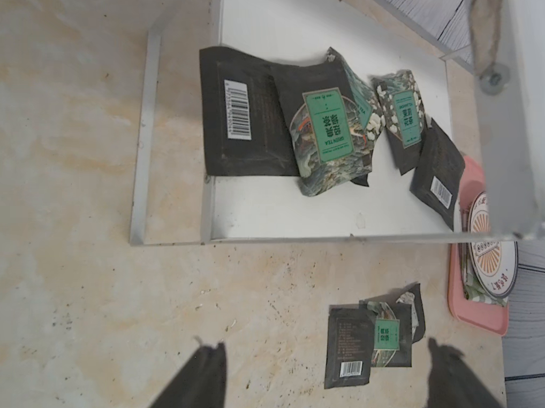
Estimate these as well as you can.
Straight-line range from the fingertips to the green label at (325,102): 0.193 metres.
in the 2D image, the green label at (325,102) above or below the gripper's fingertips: Above.
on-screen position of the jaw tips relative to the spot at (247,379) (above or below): Above.
